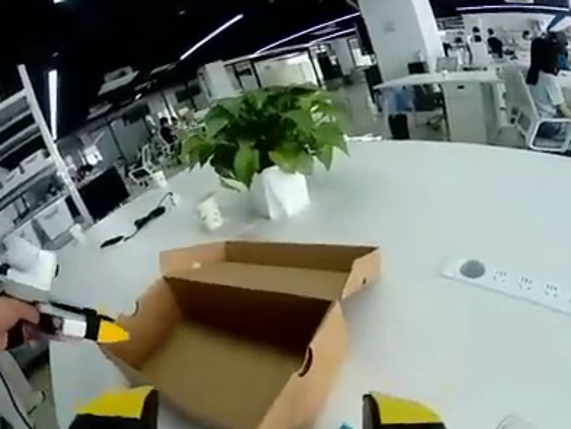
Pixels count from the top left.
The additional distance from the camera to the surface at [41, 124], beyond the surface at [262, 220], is 82.7 cm.
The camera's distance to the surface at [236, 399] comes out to 29.9 cm.
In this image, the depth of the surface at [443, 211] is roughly 53.2 cm.
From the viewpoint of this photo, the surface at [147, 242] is 86.7 cm away.
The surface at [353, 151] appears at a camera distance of 102.7 cm.
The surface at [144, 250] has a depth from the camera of 80.9 cm.
